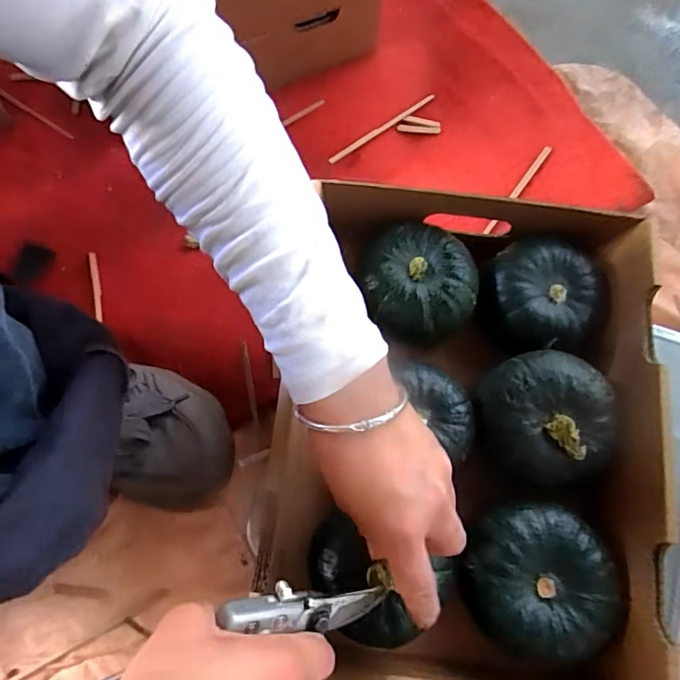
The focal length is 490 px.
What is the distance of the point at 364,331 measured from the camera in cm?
26.9

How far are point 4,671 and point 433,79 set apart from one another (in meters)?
0.76

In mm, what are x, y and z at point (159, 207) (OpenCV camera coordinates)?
(-203, -148, 550)

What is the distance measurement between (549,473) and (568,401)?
51mm

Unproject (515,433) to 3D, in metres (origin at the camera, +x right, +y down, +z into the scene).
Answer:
(0.121, 0.064, 0.338)

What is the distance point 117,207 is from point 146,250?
0.06m

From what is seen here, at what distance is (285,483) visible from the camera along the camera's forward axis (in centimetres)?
31.4

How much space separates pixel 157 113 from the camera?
0.23 m

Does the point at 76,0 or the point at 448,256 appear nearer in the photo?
the point at 76,0

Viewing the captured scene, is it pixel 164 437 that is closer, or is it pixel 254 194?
pixel 254 194

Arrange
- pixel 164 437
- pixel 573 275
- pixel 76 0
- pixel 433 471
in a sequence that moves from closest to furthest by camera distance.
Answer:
pixel 76 0, pixel 433 471, pixel 573 275, pixel 164 437

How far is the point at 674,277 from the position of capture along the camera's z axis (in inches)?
21.04

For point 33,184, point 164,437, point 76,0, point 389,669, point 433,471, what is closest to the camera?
point 76,0

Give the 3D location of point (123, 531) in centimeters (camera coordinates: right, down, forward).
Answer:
(-21.2, 18.8, 48.0)

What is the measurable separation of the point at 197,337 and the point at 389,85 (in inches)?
15.36

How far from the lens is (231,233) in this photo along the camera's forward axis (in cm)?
24.4

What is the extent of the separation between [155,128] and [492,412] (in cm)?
27.5

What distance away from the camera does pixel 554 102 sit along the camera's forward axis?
551mm

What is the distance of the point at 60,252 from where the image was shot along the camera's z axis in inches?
21.61

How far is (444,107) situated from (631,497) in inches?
18.41

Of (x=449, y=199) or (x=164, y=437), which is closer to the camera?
(x=449, y=199)

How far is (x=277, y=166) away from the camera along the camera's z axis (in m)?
0.25

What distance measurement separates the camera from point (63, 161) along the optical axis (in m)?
0.58
